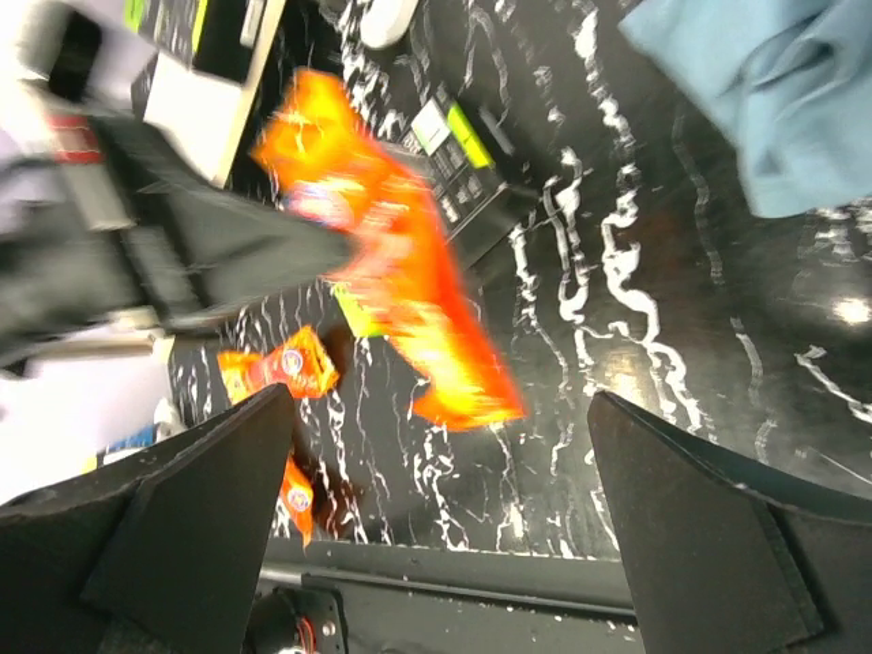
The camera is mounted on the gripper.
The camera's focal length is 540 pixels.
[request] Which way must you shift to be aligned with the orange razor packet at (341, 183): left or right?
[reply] Left
